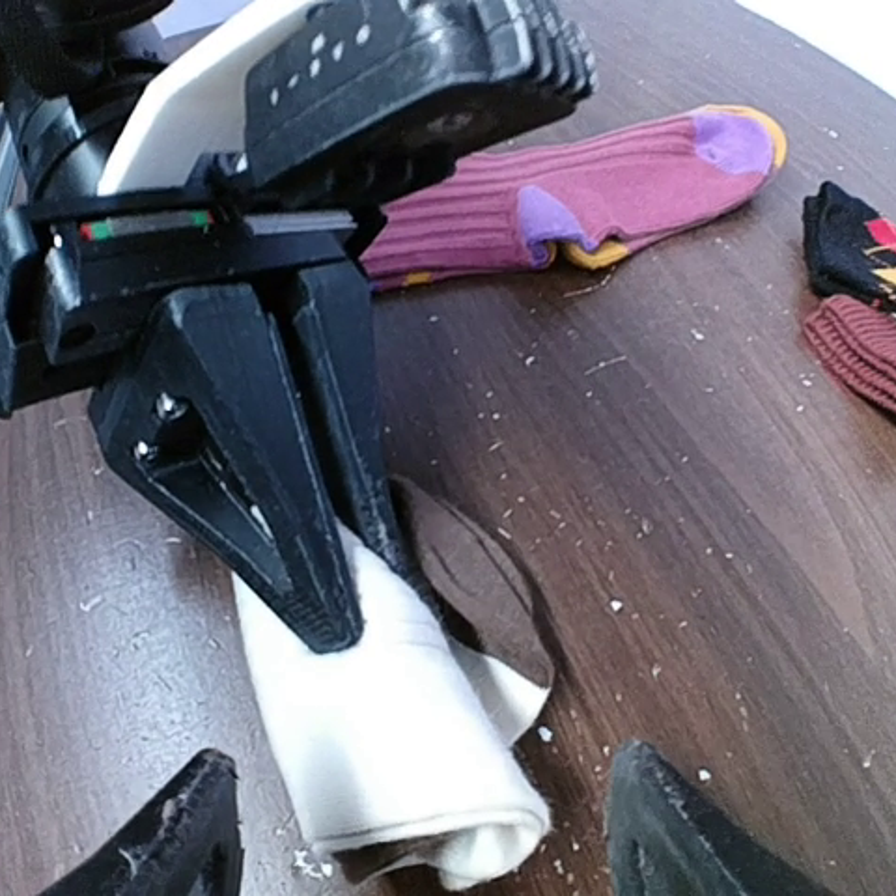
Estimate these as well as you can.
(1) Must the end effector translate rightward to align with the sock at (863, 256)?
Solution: Yes
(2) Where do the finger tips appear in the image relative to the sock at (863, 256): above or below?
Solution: Below
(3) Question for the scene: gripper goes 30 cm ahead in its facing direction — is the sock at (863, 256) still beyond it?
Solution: No
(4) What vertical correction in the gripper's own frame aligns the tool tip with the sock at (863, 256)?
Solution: 7.4 cm up
